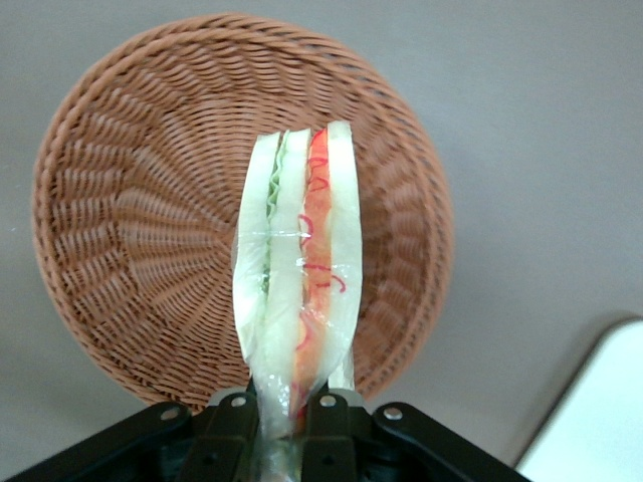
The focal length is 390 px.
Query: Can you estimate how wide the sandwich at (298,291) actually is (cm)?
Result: 4.9 cm
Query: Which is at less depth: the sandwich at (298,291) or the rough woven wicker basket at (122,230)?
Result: The sandwich
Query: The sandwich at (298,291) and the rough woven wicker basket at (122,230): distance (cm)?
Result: 23.1 cm
